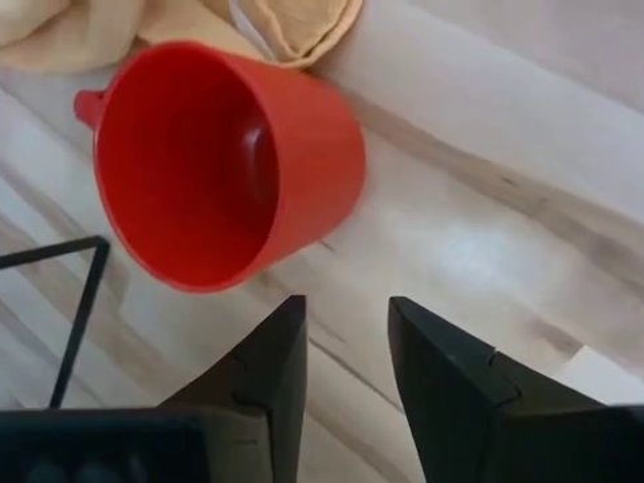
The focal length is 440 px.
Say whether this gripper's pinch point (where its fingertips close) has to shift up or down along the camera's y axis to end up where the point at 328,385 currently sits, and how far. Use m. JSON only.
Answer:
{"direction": "down", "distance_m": 0.066}

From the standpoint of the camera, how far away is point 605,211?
0.577 feet

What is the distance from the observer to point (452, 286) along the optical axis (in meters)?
0.211

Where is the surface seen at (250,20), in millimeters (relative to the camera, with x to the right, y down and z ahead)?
(-34, -104, 205)

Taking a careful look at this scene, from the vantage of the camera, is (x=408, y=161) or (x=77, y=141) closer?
(x=408, y=161)

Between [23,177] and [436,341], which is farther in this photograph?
[23,177]

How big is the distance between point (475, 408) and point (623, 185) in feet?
0.495

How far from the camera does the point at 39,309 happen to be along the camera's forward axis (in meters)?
0.377

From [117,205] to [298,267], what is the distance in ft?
0.353

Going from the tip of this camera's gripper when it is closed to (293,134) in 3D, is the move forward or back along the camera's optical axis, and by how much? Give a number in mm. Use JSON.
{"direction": "forward", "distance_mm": 30}

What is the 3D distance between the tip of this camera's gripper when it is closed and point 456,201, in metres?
0.112

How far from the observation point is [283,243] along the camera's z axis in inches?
5.99

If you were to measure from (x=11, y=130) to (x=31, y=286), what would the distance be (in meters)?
0.132

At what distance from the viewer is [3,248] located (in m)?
0.384

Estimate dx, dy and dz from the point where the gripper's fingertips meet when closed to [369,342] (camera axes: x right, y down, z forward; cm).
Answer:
(1.6, 3.6, 12.8)

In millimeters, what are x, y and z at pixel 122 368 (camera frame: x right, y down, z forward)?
(-158, 100, 341)

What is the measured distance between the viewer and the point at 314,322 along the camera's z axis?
0.823 feet

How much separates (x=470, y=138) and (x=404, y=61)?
1.84 inches

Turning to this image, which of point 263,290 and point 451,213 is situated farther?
point 263,290

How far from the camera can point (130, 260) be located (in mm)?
310

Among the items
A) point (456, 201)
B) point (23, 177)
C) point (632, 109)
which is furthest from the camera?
point (23, 177)

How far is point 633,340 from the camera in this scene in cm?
18.1

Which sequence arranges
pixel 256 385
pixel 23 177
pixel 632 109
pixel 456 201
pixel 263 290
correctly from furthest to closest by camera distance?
pixel 23 177
pixel 263 290
pixel 456 201
pixel 632 109
pixel 256 385

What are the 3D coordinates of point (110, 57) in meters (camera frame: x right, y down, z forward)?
(-0.113, -0.099, 0.230)

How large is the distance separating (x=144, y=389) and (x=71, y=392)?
9.8 centimetres

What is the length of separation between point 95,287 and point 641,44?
1.174 ft

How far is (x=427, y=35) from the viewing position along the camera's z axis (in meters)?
0.192
